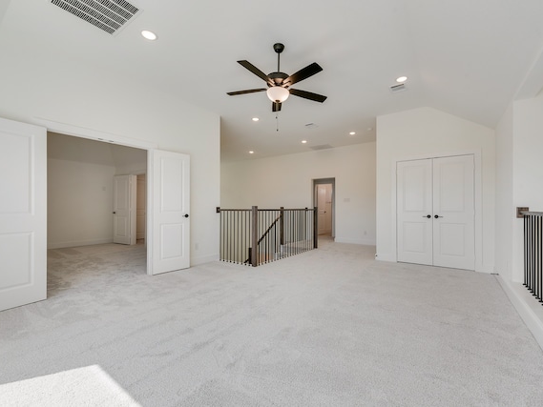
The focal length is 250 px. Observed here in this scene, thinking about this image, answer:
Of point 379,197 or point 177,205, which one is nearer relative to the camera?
point 177,205

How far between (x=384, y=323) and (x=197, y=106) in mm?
4651

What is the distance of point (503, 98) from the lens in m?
3.09

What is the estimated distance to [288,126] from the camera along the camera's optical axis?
19.3ft

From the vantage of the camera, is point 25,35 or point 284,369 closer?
point 284,369

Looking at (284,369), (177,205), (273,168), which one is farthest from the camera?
(273,168)

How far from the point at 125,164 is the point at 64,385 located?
7.28 m

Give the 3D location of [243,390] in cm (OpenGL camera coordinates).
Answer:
(-16, -114, -153)

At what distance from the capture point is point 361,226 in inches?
291

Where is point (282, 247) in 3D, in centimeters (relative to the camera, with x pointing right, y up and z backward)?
(30, -109, -621)

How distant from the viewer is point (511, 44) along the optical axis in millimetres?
2214

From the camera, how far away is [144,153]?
7.06 m

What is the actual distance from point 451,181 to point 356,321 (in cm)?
358

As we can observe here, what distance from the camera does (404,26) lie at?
2.55 meters

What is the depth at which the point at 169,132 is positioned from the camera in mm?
4463

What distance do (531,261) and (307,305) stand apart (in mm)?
2618

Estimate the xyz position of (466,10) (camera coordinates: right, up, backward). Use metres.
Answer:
(1.67, 1.65, -2.07)

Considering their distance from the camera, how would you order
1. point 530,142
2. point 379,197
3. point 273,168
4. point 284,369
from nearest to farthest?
point 284,369
point 530,142
point 379,197
point 273,168

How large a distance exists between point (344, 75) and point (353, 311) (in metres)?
3.16

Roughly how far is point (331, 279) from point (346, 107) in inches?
125

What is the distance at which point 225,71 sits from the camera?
3600 millimetres

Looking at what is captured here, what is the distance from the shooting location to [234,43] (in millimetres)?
2965

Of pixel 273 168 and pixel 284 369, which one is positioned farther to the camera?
pixel 273 168
